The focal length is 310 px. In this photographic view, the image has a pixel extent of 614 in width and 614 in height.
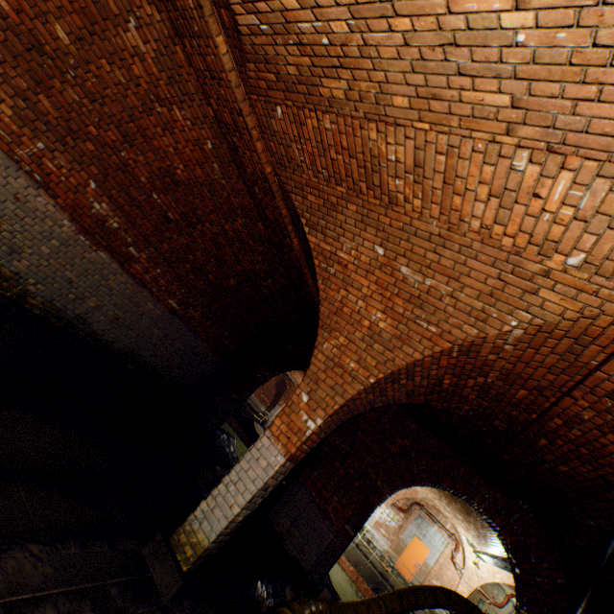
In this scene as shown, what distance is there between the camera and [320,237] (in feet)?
13.8

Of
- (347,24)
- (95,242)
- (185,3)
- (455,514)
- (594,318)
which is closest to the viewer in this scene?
(347,24)

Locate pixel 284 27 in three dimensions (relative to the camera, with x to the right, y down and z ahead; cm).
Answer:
(-17, -208, 229)

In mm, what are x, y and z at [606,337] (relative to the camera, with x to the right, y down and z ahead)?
(2373, 239, 2430)

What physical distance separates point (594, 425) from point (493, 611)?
3078 centimetres

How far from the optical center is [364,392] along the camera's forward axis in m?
3.98

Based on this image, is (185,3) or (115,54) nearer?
(185,3)

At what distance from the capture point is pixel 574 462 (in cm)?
384

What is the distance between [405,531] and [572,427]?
1974 centimetres

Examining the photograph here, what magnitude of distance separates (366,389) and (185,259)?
5.09 m

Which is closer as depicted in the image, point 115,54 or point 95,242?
point 115,54

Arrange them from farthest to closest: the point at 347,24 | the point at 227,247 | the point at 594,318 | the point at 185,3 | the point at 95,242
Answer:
the point at 227,247 > the point at 95,242 > the point at 185,3 > the point at 594,318 > the point at 347,24

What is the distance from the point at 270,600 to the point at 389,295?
18.4 feet

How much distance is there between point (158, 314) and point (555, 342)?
7362mm

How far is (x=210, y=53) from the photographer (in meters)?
3.38

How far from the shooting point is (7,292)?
5.16m

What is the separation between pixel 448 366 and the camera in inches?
144

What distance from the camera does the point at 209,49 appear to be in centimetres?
334

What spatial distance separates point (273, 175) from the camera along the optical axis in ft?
14.6

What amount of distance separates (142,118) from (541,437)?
7.30m

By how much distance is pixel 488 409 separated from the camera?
14.6 feet

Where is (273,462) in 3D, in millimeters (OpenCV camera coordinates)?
(-409, 1927, 3795)
